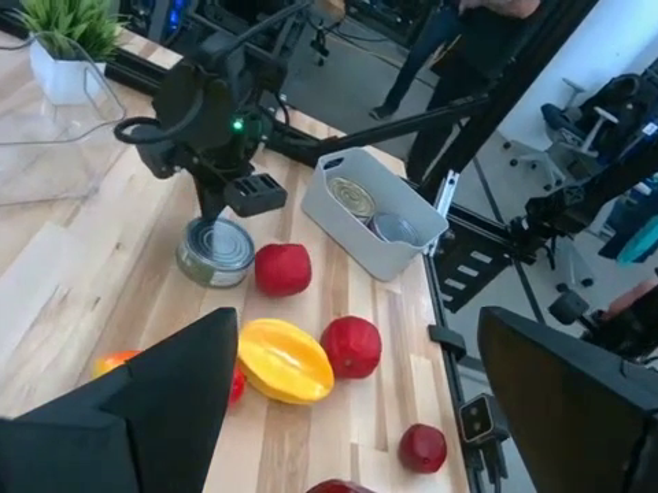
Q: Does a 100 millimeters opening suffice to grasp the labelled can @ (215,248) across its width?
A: yes
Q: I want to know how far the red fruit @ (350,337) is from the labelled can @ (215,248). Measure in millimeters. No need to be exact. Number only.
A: 174
